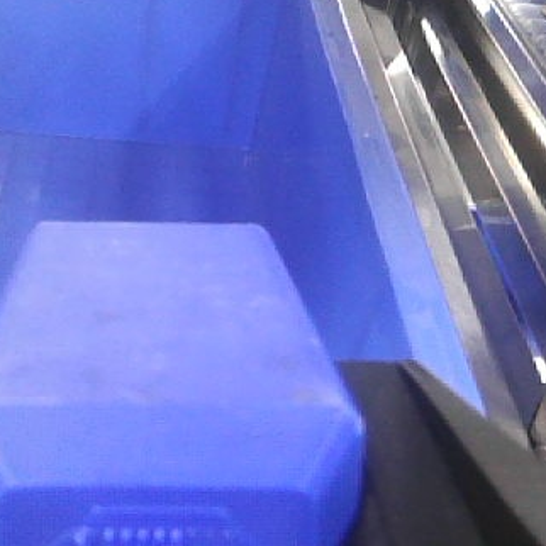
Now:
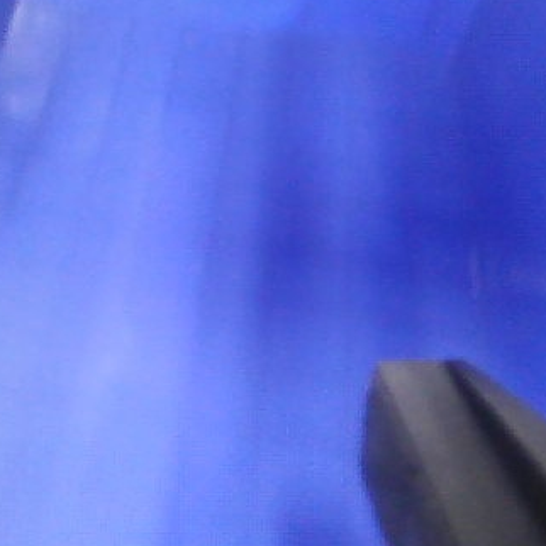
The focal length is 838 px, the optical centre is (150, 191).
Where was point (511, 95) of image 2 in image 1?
[270, 162]
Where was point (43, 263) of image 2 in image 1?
out of view
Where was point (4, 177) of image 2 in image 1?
out of view
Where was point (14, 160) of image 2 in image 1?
out of view
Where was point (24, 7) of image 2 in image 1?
out of view
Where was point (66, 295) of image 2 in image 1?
out of view
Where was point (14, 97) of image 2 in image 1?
out of view
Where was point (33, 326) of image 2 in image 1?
out of view
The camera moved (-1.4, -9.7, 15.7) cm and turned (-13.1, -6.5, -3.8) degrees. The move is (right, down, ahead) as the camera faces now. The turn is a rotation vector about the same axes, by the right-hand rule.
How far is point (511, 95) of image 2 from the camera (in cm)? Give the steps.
In image 1: (270, 162)
Lens distortion: small
Corrected for the turn = (270, 162) rotated by (13.1, 6.5, 3.8) degrees = (384, -26)
Shift in x = 384 - 511 = -127 px
Pixels from centre = 384 - 150 = 234 px
Depth = (focal length * move right - pixels from centre * move ahead) / shift = (838 * (-1.4) - 234 * 15.7) / (-127) = (-1173.2 - 3673.8) / (-127) = -4847 / (-127) = 38.2 cm
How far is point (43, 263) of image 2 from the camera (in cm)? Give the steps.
In image 1: out of view, so can't triangulate
Depth by eye ~ 38.5 cm
